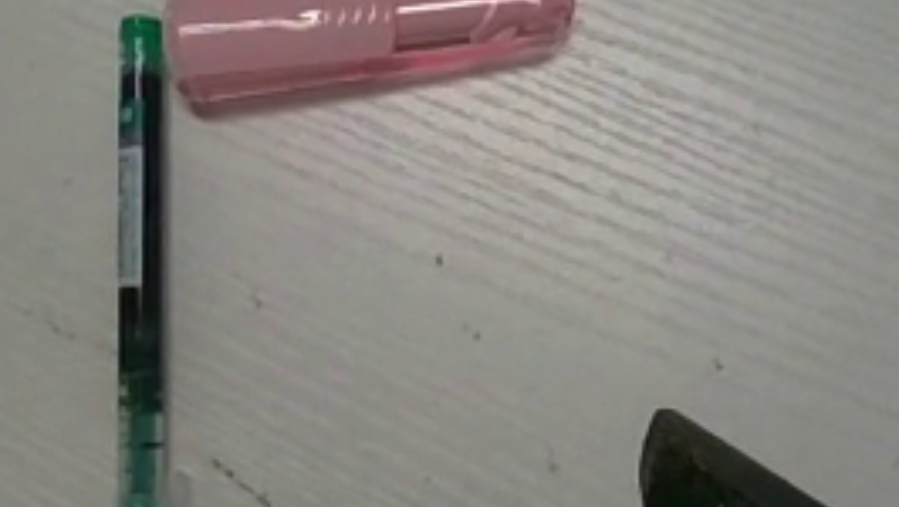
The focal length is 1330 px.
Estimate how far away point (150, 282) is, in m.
0.282
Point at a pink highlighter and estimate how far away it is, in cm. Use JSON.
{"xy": [292, 32], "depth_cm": 27.7}
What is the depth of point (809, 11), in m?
0.274
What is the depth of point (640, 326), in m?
0.274
